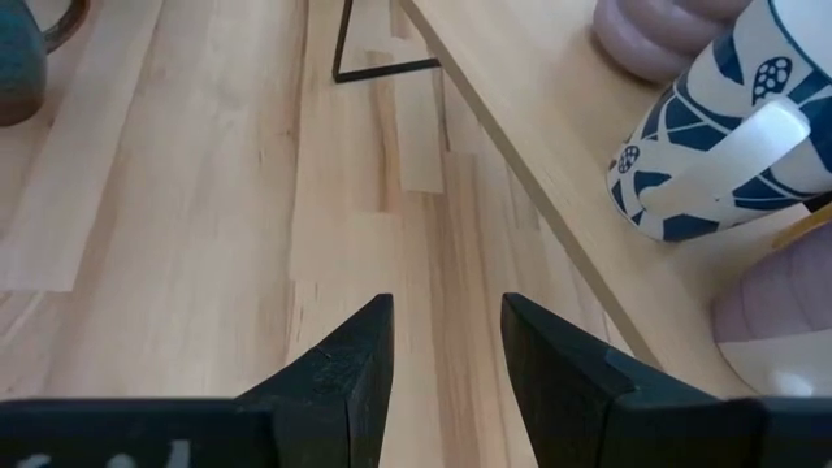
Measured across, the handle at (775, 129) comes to 2 centimetres.
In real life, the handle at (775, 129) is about 8 centimetres long.
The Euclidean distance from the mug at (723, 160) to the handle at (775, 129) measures 2 centimetres.
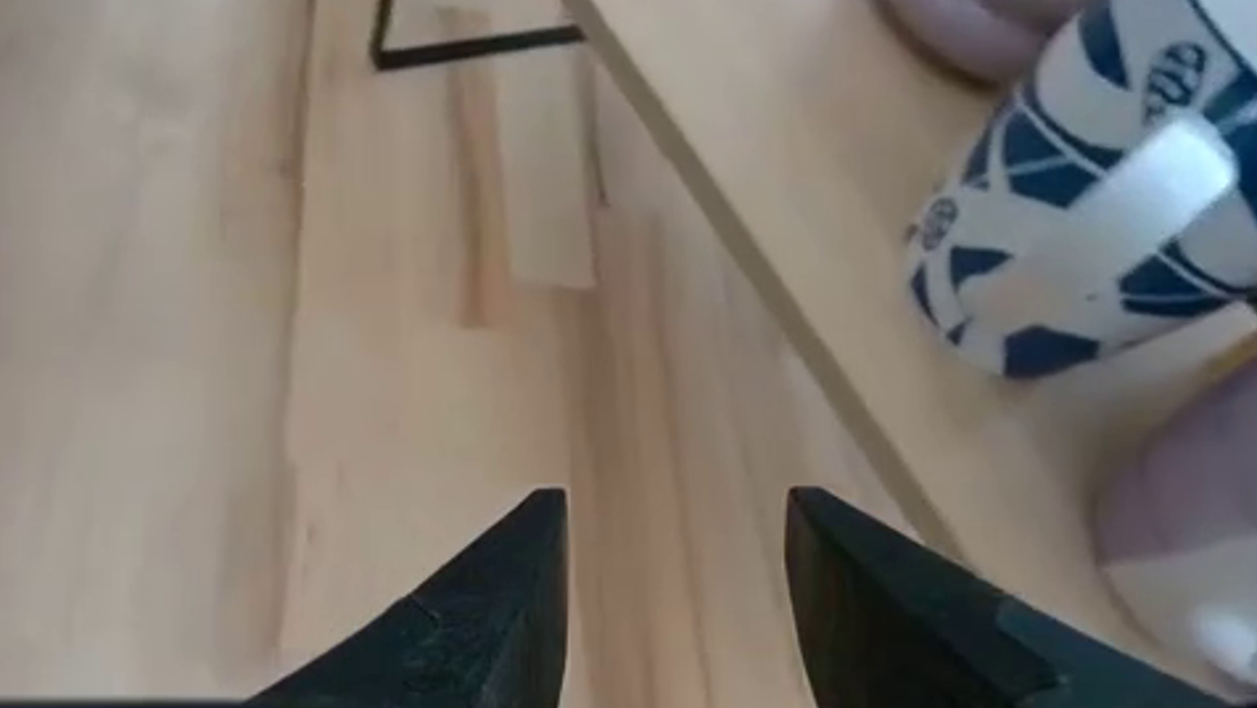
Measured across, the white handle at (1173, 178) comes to 2 centimetres.
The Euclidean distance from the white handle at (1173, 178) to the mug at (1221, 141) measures 2 centimetres.
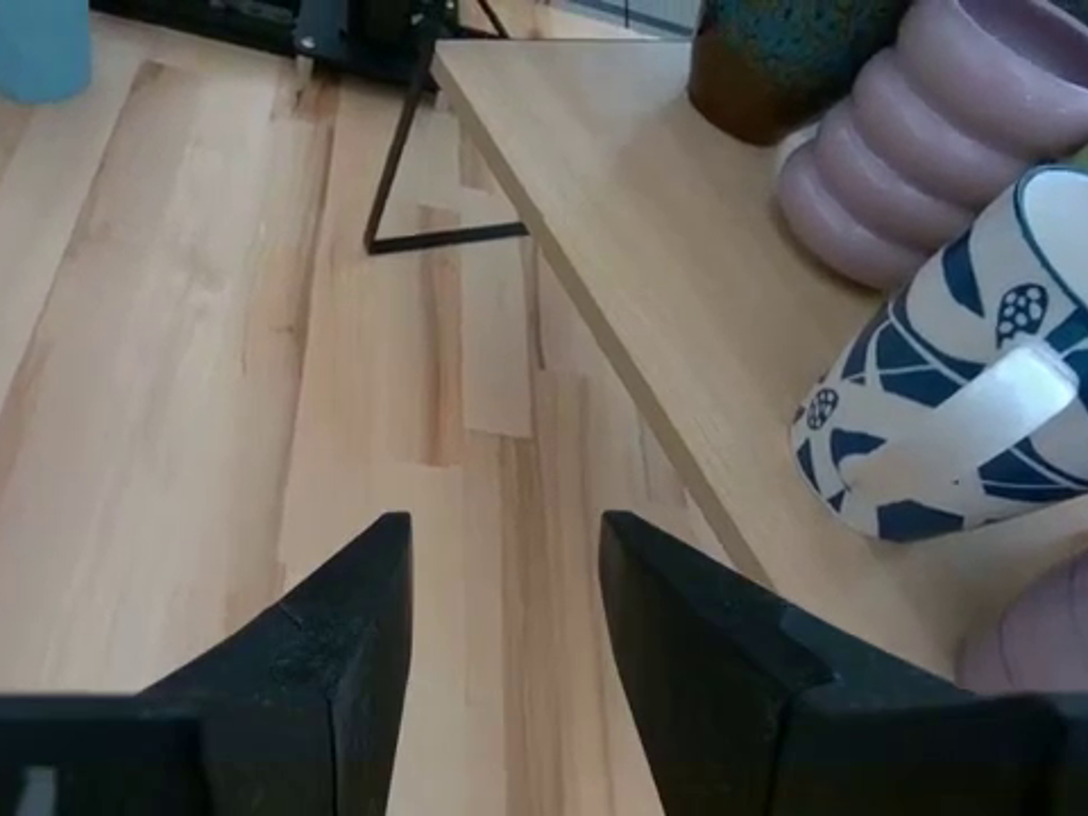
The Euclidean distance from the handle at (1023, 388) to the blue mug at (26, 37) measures 51 centimetres.
